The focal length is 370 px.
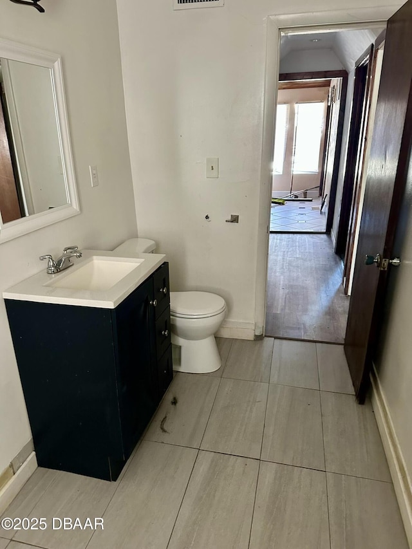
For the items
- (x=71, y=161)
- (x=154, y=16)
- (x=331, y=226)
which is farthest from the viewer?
(x=331, y=226)

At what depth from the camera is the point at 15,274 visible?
59.9 inches

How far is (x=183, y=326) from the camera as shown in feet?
7.28

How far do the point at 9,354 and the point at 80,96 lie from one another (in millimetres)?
1311

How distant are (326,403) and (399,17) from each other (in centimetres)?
197

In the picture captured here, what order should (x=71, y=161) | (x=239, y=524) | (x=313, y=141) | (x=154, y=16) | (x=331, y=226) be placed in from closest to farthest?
(x=239, y=524), (x=71, y=161), (x=154, y=16), (x=331, y=226), (x=313, y=141)

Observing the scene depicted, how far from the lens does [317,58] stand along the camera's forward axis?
482 cm

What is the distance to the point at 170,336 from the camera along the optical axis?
221 centimetres

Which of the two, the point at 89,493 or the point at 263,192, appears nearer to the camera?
the point at 89,493

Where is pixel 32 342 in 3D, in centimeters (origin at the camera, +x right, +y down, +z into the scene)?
(-70, 27, 150)

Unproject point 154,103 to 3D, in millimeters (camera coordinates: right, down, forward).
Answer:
(-324, -1085, 2352)

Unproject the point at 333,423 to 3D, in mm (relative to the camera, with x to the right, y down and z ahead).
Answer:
(668, 777, 1939)

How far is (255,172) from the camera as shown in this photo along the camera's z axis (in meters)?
2.36

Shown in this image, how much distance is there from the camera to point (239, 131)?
230 cm

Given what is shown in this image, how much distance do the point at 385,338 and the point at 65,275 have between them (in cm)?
162

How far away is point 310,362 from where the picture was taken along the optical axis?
8.05 feet

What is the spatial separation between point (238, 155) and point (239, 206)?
1.05 feet

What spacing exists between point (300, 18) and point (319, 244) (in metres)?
3.32

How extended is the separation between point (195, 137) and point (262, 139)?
1.41 ft

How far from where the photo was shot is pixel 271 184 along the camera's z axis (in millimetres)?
2361

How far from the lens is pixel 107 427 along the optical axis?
61.5 inches

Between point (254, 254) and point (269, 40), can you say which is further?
point (254, 254)

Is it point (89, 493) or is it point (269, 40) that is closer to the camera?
point (89, 493)
